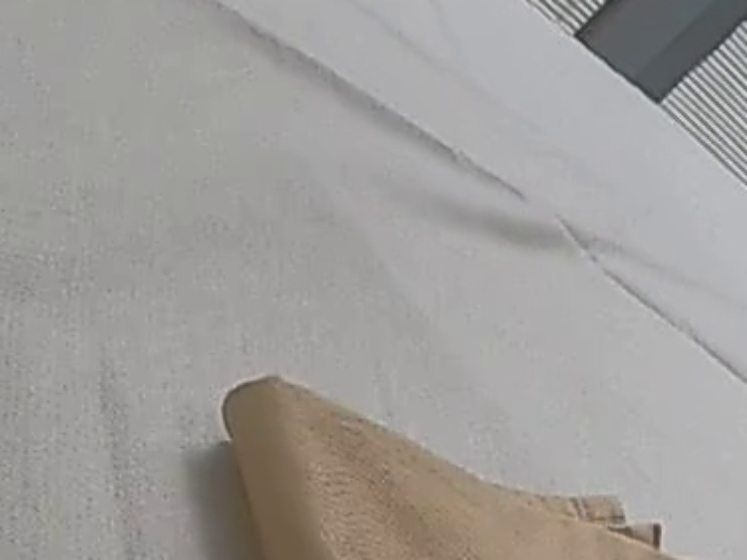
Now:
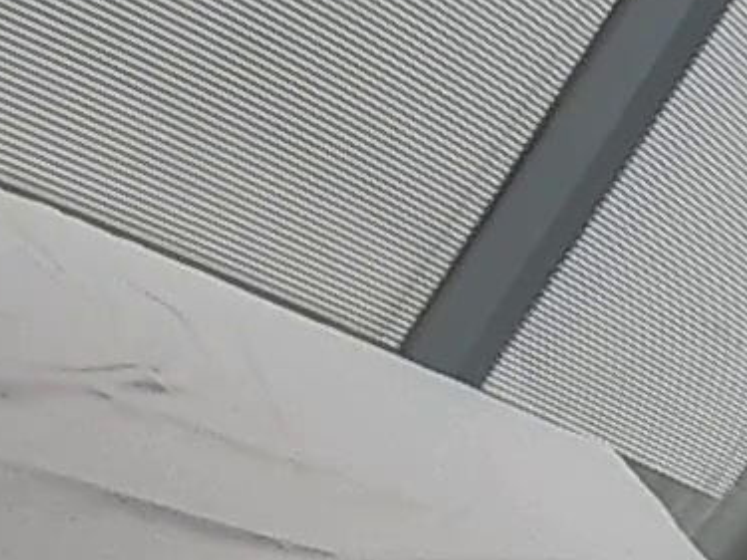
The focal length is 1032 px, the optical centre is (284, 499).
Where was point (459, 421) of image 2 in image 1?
[639, 124]
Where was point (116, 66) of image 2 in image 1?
out of view
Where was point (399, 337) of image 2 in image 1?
[575, 26]
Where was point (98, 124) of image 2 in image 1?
out of view
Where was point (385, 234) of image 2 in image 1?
out of view
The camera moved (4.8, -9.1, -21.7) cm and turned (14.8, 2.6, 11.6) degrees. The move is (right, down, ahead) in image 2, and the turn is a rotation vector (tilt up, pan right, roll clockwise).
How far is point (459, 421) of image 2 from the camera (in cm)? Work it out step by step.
Same point in image 1: (639, 124)
Lens distortion: too large to triangulate
Depth by eye ≈ 144.3 cm
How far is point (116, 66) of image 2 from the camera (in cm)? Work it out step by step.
Same point in image 1: out of view, so can't triangulate
Depth by eye ≈ 135.9 cm
